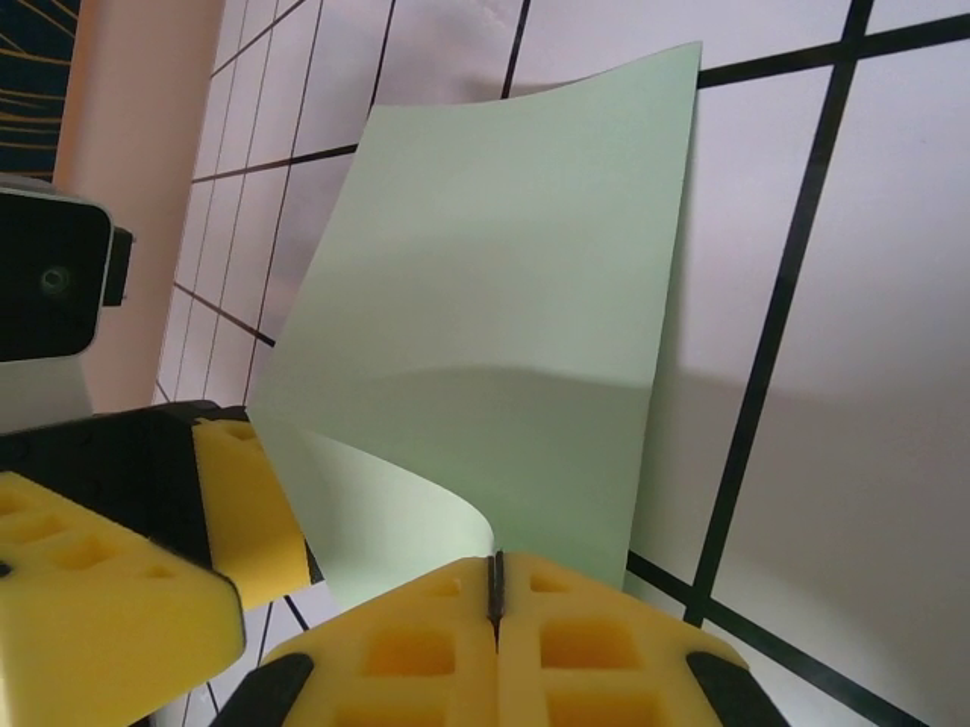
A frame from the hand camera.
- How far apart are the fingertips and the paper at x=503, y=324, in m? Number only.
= 0.079
